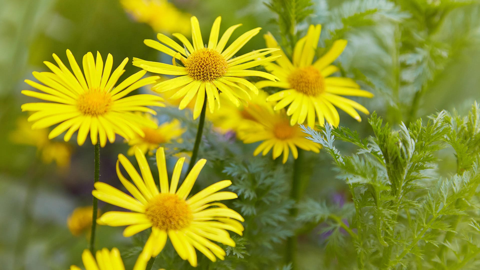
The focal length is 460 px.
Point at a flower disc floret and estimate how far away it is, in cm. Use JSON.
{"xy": [169, 212], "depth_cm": 14.2}
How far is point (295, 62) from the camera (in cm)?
18.8
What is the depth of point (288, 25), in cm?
19.0
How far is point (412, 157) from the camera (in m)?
0.151
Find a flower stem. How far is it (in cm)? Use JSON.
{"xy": [294, 211], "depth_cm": 20.9}
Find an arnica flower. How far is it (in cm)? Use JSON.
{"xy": [171, 209], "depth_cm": 14.3}
